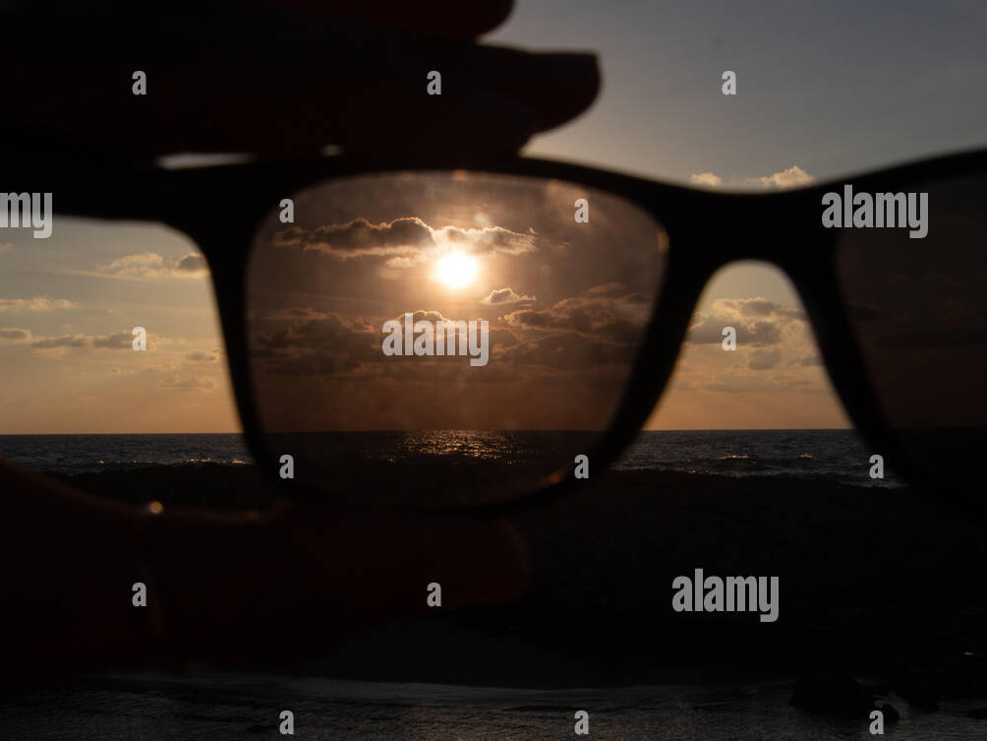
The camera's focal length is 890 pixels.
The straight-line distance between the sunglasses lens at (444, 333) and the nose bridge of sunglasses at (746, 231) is 0.041 m.
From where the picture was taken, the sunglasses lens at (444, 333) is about 0.113 m away.
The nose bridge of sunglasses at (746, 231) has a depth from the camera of 0.114 m.
